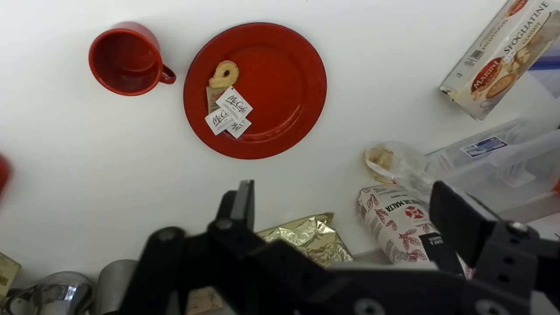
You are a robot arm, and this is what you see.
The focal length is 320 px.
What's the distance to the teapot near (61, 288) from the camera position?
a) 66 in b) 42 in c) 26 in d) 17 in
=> c) 26 in
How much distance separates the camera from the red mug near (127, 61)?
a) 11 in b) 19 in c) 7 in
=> b) 19 in
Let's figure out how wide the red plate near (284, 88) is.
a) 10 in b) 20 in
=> a) 10 in
